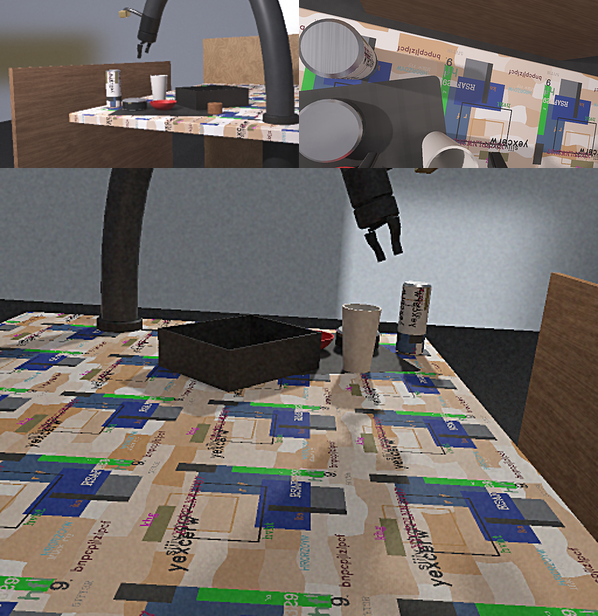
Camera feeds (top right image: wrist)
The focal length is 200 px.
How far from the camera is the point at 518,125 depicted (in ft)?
1.202

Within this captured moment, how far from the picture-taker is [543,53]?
127.0cm

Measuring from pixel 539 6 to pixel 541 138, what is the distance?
494 millimetres

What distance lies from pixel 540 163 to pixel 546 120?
8.2cm

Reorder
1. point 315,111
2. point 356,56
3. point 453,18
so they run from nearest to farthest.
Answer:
point 356,56 → point 315,111 → point 453,18

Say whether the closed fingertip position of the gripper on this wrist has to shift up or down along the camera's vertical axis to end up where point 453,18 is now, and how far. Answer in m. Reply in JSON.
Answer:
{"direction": "up", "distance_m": 0.364}

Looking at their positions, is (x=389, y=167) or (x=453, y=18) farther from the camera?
(x=453, y=18)

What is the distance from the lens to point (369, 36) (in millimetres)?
303

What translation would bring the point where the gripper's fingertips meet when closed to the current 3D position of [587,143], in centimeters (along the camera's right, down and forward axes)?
(29.6, 6.8, 26.4)

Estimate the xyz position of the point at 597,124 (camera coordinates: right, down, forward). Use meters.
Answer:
(0.312, 0.086, 0.412)

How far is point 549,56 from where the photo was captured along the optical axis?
1.341 m

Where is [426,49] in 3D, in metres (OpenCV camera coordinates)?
(-0.037, -0.057, 0.324)

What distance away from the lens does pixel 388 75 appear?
310 millimetres

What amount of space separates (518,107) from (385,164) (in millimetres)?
251

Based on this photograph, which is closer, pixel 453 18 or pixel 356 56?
pixel 356 56

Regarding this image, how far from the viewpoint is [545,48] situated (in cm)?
116.0

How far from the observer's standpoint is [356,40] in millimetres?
175

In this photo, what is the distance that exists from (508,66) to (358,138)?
10.68 inches

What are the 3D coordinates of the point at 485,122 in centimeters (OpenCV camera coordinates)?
(6.6, 7.0, 35.1)

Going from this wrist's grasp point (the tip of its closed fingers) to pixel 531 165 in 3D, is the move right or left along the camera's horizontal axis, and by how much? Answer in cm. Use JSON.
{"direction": "right", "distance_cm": 16.9}

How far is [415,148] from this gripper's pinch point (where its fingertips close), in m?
0.192

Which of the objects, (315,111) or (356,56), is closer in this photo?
(356,56)

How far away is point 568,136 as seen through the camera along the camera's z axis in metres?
0.394

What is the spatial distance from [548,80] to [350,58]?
1.144 feet

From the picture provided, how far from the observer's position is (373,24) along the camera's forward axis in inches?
42.74

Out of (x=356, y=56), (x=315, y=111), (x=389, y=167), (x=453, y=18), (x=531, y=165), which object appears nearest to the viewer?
(x=356, y=56)

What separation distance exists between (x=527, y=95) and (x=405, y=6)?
71.3cm
